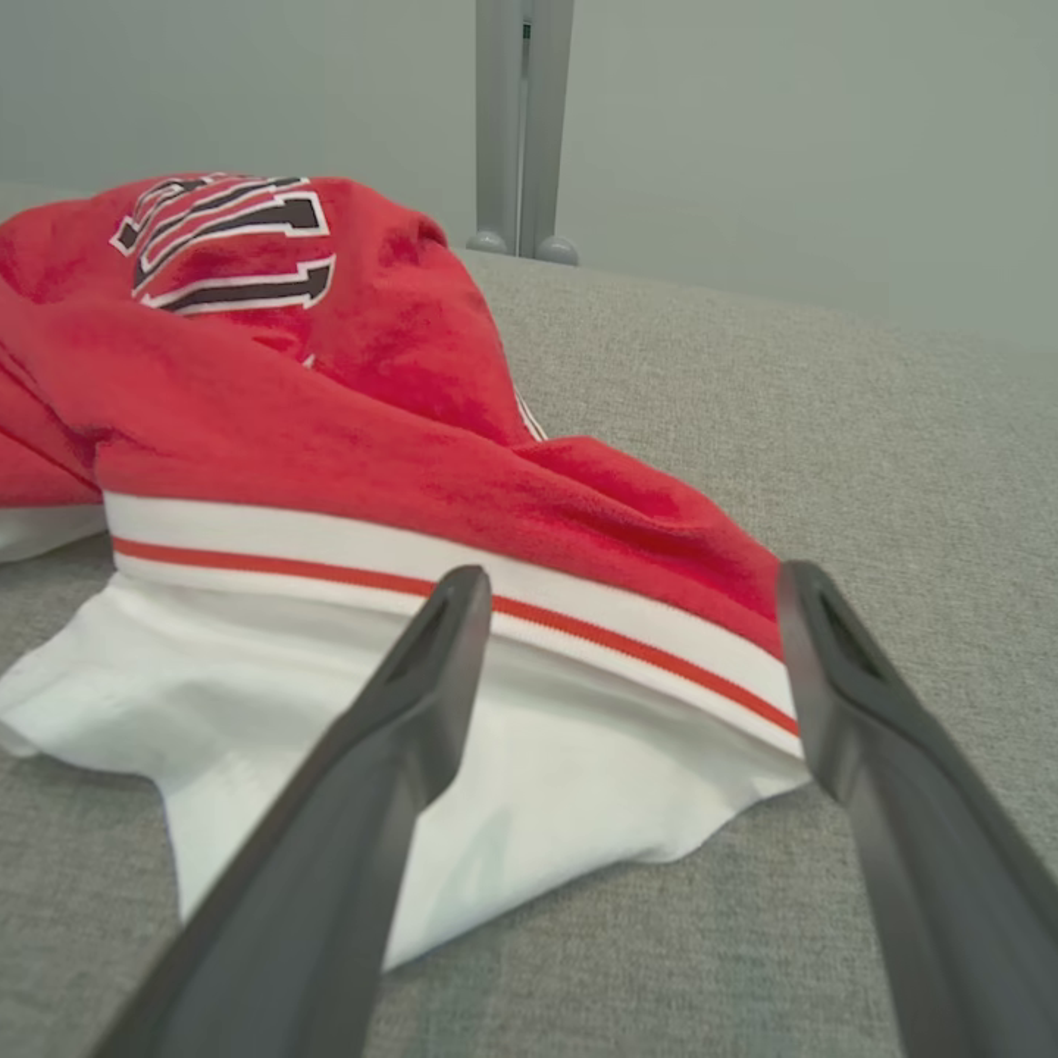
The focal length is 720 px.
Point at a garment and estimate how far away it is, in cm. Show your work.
Position in the image: (199, 350)
Endpoints: (29, 751), (443, 239)
Size in pixels = √((443 - 29)² + (751 - 239)²) = 658 px
Physical size ≈ 15.1 cm
Distance from the camera = focal length × physical size / size in pixels = 720 × 15.1 / 658 = 16.5 cm
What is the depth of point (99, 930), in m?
0.126
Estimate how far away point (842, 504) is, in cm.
23.7
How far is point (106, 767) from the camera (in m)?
0.131
